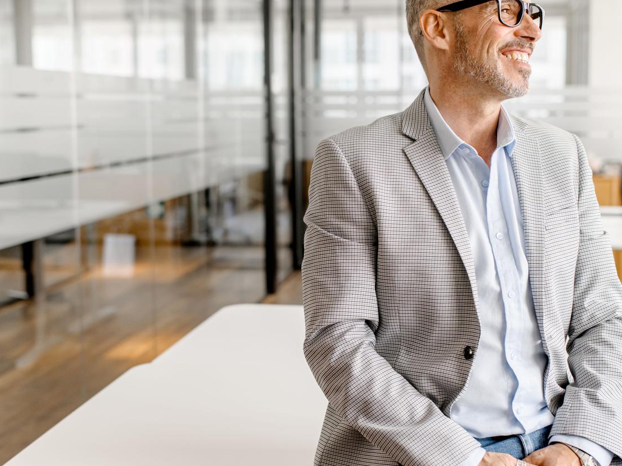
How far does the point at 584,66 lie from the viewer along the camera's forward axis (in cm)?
683

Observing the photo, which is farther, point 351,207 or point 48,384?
point 48,384

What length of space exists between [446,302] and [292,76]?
19.1 ft

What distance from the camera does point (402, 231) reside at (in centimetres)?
153

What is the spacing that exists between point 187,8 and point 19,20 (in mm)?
1851

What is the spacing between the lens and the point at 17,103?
2.92 m

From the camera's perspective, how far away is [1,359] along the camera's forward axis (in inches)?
113

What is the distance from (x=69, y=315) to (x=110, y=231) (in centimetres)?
50

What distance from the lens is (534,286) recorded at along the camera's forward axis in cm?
158

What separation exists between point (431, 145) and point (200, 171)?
11.6ft

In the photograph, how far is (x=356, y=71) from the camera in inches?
284

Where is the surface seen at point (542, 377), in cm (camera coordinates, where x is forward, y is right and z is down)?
(160, 43, 27)

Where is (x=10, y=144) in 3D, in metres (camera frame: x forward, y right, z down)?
(2.88, -1.00, -0.29)

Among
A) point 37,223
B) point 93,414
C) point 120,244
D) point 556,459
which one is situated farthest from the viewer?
point 120,244

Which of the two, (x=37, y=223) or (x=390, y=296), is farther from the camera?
(x=37, y=223)

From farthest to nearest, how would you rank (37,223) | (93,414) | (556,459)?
(37,223)
(93,414)
(556,459)

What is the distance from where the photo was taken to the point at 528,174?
1649mm

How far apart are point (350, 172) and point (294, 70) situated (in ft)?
19.0

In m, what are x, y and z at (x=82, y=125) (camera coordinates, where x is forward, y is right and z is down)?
(3.41, -0.90, -0.43)

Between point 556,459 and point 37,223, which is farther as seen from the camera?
point 37,223

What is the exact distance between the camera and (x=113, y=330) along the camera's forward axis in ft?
12.5

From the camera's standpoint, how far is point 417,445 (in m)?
1.41

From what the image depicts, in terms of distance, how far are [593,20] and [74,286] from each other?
16.5 ft
